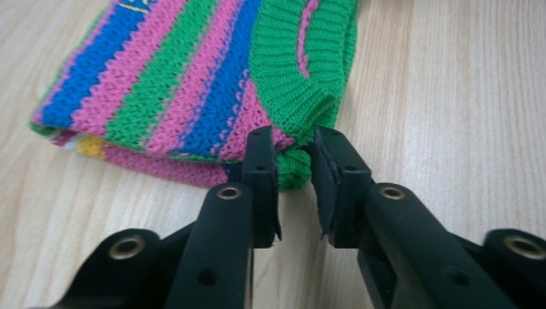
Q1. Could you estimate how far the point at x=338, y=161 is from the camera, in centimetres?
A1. Approx. 7.8 cm.

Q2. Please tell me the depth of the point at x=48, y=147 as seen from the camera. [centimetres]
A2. Approx. 14.4 cm.

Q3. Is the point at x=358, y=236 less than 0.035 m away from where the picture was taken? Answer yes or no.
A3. No.

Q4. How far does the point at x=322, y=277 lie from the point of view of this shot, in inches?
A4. Approx. 4.1 in.

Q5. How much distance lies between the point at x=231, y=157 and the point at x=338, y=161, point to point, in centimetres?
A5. Approx. 4.5 cm.

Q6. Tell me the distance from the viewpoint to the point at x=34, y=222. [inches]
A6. Approx. 5.0 in.

